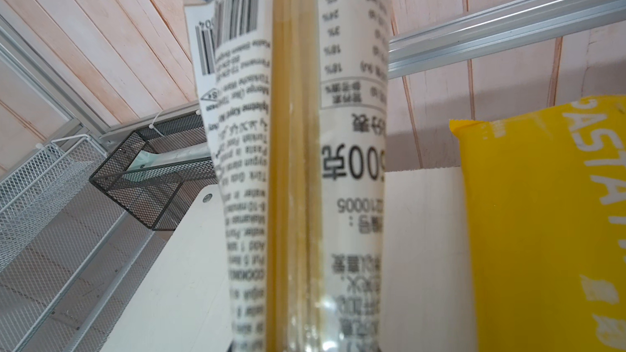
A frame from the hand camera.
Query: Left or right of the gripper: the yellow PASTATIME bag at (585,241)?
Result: right
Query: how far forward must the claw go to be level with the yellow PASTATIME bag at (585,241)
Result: 0.9 in
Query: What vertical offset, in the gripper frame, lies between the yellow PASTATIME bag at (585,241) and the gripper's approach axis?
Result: up: 0.4 in
